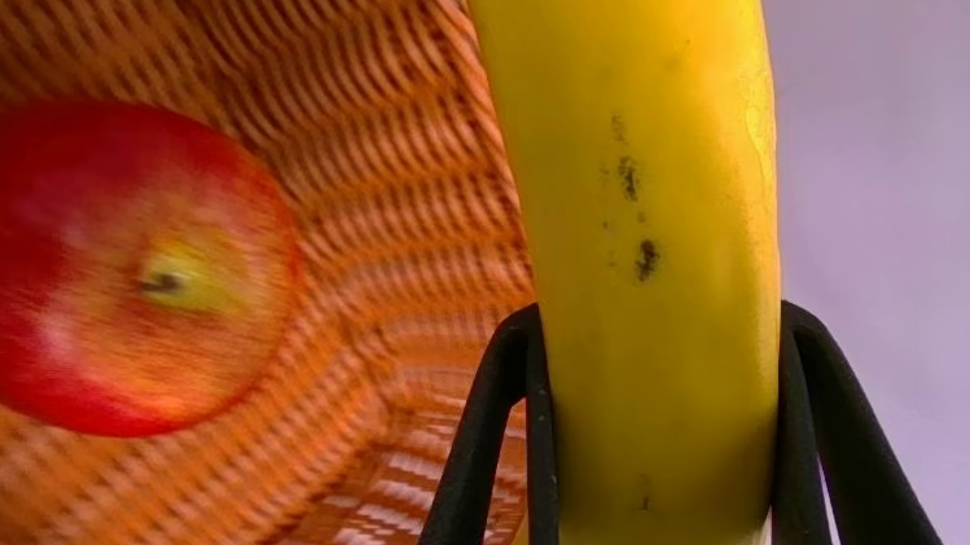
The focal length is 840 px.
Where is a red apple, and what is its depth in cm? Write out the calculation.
Location: (96, 262)
Opposite edges: (20, 411), (170, 112)
Span in pixels = sqrt((170 - 20)^2 + (411 - 112)^2) = 335 px
Actual span: about 6.9 cm
Depth = focal length * actual span / span in pixels = 840 * 6.9 / 335 = 17.3 cm
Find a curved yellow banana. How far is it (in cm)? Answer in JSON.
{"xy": [649, 231], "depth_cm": 9.2}
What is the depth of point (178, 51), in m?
0.24
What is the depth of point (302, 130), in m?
0.25
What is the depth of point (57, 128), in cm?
16.4
